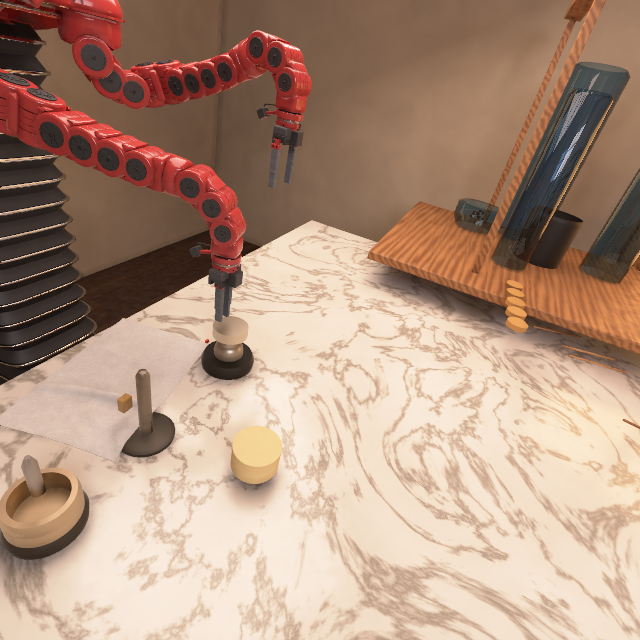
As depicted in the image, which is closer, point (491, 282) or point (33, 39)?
point (33, 39)

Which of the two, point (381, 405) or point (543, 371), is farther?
point (543, 371)

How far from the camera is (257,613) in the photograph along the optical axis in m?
0.60

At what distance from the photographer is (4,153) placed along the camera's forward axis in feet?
3.37

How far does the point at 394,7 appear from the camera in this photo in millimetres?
2472

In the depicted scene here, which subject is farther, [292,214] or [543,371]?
[292,214]

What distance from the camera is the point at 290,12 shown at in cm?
271.6

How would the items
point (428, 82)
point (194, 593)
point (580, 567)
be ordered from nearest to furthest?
point (194, 593), point (580, 567), point (428, 82)

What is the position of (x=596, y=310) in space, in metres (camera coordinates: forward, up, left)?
(1.554, 0.039, -1.126)

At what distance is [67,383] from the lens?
2.925ft

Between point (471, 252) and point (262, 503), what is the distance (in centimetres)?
156.6

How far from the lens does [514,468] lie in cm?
95.7

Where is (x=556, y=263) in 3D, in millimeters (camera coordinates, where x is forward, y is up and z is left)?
(1891, 280, -1172)

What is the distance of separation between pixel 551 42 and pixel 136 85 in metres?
2.44

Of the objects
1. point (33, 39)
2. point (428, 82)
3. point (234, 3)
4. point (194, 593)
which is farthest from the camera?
point (234, 3)

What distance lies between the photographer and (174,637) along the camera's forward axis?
1.824 ft

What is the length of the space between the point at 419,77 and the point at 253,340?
2.38 m

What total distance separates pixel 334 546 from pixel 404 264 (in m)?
1.13

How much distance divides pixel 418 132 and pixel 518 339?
1.86 meters

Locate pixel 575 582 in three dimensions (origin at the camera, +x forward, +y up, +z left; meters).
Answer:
(0.744, -0.512, -0.498)

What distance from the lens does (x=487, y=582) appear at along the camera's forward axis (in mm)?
710

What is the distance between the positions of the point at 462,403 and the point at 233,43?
3.20m

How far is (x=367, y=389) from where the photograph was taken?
1.10m
